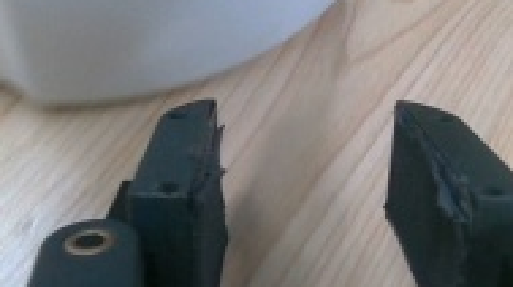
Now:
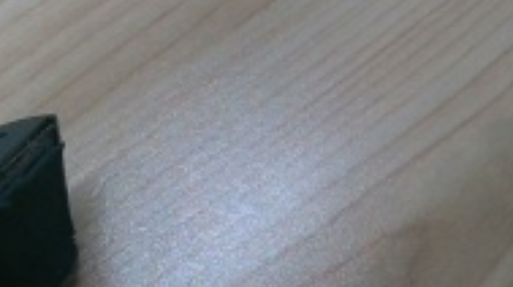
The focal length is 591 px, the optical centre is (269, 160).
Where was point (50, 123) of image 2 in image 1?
on the gripper
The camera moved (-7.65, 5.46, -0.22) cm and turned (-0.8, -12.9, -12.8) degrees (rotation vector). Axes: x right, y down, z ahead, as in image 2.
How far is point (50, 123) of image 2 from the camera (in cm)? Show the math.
Match in image 1: it moves with the camera, so can't triangulate
Depth by eye ≈ 8.9 cm
